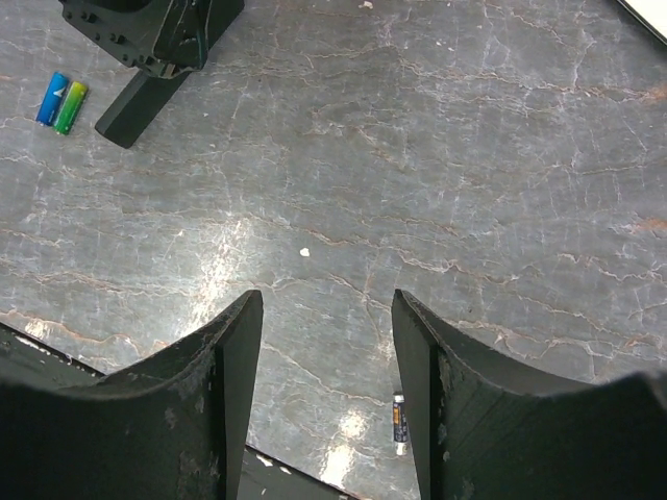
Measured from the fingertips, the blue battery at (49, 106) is 31.3 cm away.
